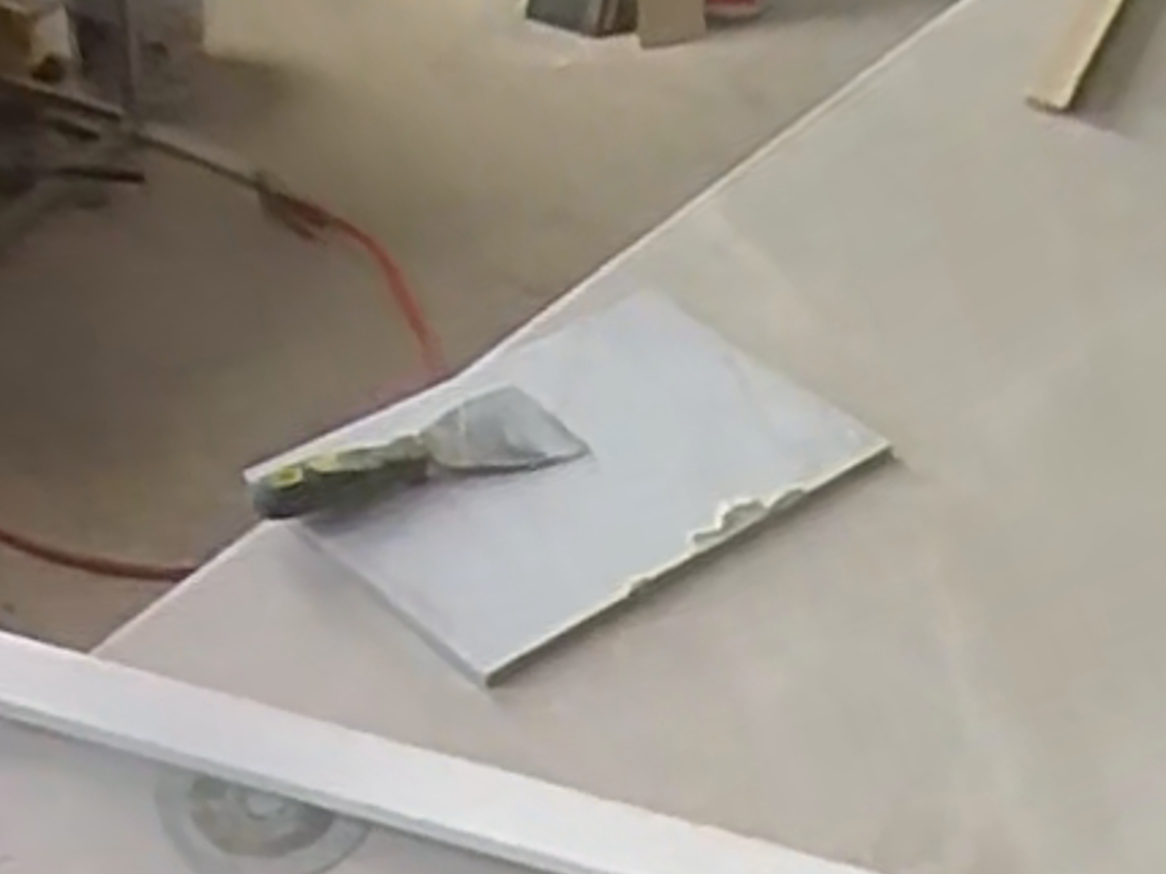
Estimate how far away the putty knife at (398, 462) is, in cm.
98.5
